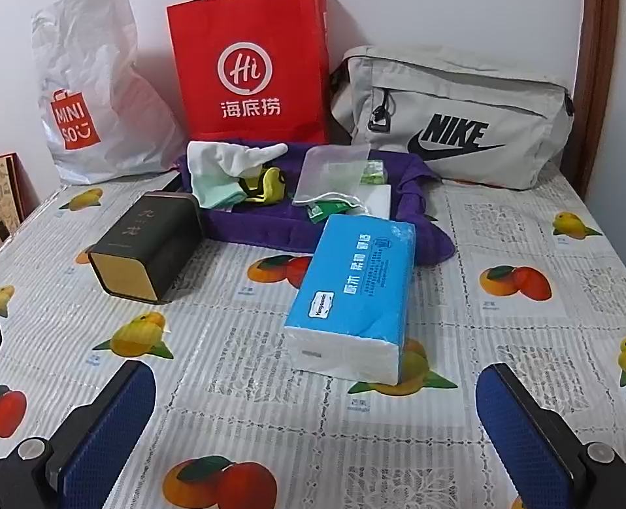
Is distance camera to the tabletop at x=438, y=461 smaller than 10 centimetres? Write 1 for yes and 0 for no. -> 0
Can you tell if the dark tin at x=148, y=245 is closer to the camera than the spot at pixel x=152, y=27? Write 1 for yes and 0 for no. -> 1
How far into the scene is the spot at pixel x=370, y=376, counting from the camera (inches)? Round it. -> 12 inches
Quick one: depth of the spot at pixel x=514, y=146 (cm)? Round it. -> 52 centimetres
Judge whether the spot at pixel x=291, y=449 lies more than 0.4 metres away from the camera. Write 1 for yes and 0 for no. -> 0
